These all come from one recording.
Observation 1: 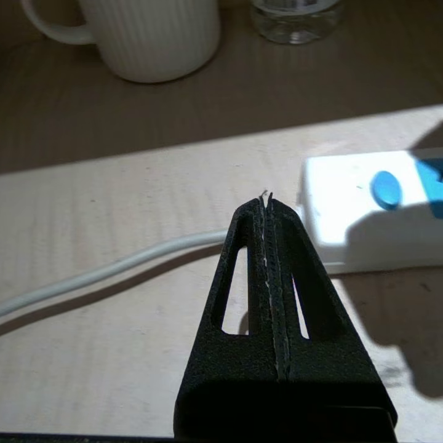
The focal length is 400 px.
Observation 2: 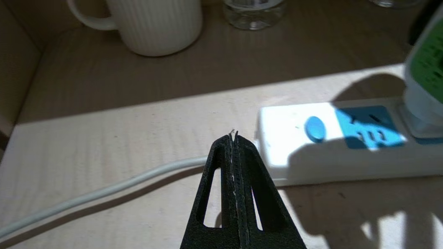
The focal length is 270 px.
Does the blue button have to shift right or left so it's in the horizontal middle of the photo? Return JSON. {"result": "left"}
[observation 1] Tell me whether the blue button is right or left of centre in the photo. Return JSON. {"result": "right"}
